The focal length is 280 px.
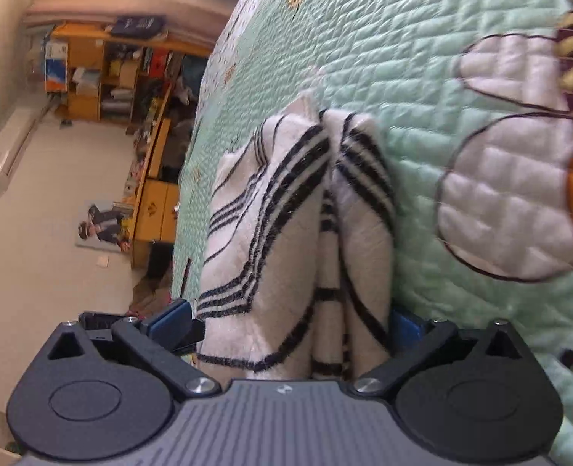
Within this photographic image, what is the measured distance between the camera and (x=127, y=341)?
0.070m

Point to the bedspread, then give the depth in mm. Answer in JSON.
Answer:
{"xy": [418, 81], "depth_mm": 129}

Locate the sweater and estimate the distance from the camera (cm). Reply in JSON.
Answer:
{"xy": [296, 230], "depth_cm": 12.9}

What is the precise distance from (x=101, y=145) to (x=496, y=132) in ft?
9.188

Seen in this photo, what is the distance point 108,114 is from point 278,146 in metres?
2.819

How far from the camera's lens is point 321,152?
134 millimetres

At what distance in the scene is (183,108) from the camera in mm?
2165

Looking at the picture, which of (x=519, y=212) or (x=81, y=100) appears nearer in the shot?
(x=519, y=212)

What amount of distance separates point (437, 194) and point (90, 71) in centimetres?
271.7

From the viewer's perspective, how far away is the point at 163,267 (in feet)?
5.189

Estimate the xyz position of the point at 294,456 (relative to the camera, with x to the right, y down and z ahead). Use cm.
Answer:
(0.1, 3.8, 3.8)

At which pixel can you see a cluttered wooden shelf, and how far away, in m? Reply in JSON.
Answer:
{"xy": [106, 74], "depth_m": 1.823}

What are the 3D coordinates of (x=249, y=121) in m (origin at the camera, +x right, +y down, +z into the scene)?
(-0.057, -0.170, 0.412)

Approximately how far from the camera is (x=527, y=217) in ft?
0.248

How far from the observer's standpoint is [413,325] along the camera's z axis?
0.106 m

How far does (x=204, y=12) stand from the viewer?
164.4cm

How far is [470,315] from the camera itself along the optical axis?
0.304ft

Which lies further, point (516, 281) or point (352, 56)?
point (352, 56)

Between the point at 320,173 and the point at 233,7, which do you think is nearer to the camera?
the point at 320,173

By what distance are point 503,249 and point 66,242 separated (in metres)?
2.324
